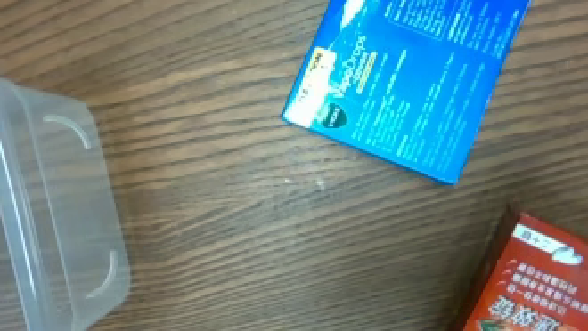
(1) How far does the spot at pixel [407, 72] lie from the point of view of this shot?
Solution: about 250 millimetres
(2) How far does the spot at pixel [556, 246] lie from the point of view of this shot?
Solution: about 242 millimetres
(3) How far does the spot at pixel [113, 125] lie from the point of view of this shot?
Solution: about 303 millimetres
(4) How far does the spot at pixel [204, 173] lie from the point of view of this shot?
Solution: about 296 millimetres
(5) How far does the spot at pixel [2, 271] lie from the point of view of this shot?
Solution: about 314 millimetres
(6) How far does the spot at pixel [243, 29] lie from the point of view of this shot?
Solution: about 290 millimetres
